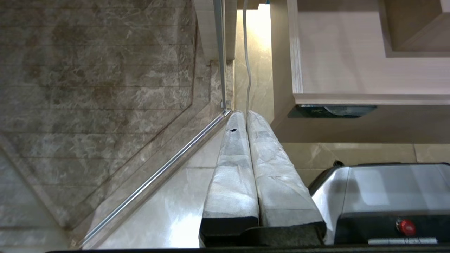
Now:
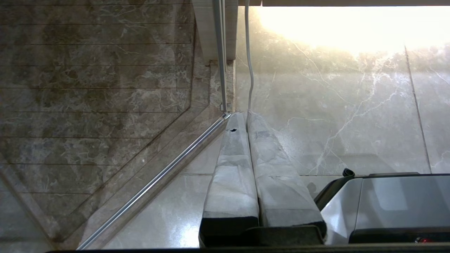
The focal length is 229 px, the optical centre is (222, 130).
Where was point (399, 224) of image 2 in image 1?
[382, 208]
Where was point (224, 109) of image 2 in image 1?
[223, 106]
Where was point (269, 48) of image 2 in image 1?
[267, 49]
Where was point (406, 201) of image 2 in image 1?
[388, 188]
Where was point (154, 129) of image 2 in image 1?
[157, 125]
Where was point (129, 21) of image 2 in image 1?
[134, 24]
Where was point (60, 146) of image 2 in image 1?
[69, 141]
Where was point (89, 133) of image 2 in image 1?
[96, 129]
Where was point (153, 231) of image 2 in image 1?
[157, 220]
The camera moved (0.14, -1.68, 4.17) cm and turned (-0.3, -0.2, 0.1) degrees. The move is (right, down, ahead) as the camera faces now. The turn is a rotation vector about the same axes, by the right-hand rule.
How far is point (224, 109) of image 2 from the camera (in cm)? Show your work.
In image 1: (223, 106)
Lens distortion: small
With the camera's turn undone = (223, 106) rotated by (0.3, 0.2, -0.1) degrees = (224, 105)
Parallax in y = 105 - 109 = -4 px, too small to triangulate
Depth ≈ 66.8 cm
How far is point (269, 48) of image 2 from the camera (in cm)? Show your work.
In image 1: (267, 49)
Lens distortion: small
With the camera's turn undone = (267, 49) rotated by (0.3, 0.2, -0.1) degrees = (268, 48)
Parallax in x = 268 - 269 = -1 px, too small to triangulate
Depth ≈ 76.1 cm
